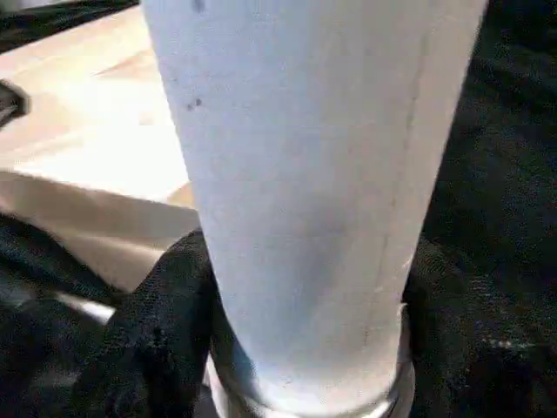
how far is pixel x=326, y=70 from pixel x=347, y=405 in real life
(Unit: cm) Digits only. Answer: 7.6
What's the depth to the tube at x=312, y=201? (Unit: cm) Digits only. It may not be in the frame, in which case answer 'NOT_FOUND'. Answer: 5.3
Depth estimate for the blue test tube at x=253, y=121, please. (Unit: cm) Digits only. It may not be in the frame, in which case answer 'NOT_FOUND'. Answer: NOT_FOUND
